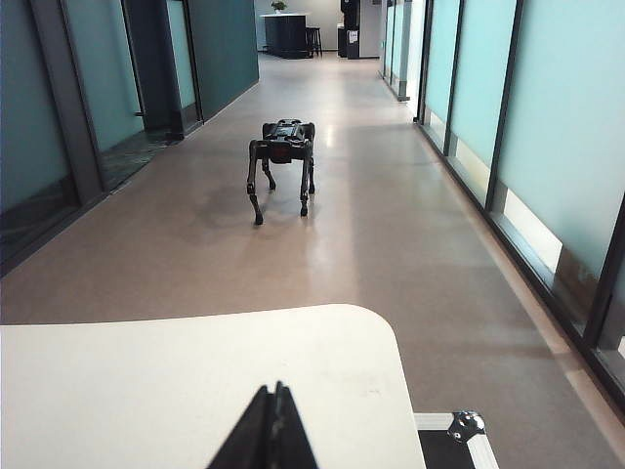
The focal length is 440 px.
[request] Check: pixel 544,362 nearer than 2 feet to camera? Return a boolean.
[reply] false
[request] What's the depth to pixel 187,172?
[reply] Approximately 11.5 feet.
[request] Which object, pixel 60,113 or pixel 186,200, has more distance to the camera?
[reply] Pixel 186,200 is more distant.
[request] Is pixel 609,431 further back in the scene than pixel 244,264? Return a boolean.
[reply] false
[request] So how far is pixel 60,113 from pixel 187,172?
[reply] ~3.5 feet
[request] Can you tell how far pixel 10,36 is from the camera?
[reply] Approximately 7.1 feet.
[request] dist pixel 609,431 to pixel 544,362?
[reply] About 1.0 feet, straight-line.
